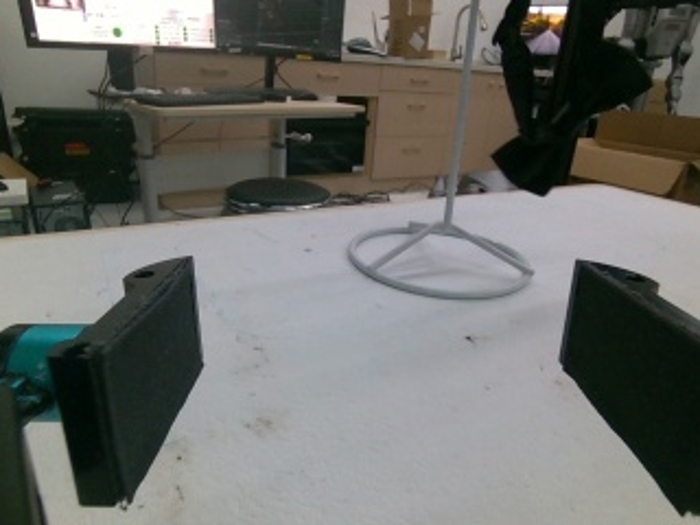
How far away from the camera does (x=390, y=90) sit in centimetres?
227.8

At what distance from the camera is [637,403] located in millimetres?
81

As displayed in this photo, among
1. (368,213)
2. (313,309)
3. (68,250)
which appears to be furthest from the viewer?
(368,213)

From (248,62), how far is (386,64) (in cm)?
65.6

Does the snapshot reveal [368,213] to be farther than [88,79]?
No

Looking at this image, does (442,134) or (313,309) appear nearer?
(313,309)

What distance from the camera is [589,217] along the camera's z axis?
526 millimetres

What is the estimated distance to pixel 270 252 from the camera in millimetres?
372

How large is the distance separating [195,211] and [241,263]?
1.633 m

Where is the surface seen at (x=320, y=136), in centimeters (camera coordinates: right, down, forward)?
(-14.1, -59.2, 223.1)

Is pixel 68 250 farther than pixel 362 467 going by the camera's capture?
Yes

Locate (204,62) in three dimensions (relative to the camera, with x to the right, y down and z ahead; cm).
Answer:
(-70.2, -96.4, 225.8)

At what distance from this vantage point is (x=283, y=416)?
0.200 metres

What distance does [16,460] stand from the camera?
4.6 cm

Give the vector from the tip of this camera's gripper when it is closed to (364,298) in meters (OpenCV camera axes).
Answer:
(0.003, 0.016, 0.194)

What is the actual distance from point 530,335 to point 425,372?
80 mm

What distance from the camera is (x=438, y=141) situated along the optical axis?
2.505m

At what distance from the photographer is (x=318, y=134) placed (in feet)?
7.287

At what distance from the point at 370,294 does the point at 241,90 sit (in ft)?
5.574

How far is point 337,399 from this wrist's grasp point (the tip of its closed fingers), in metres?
0.114

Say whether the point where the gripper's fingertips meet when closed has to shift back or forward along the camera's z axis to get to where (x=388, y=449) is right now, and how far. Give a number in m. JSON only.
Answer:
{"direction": "forward", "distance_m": 0.074}

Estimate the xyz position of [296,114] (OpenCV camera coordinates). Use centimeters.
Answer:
(-18.5, -50.7, 162.6)

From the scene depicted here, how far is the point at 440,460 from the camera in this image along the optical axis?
0.184 metres

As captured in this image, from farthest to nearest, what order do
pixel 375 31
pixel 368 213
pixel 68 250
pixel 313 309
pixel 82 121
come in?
pixel 375 31
pixel 82 121
pixel 368 213
pixel 68 250
pixel 313 309

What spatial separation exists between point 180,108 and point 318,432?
136.0 cm

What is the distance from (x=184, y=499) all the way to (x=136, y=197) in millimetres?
2524

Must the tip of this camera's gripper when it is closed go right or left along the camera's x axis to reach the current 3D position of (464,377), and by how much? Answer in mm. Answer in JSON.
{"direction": "right", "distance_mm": 51}
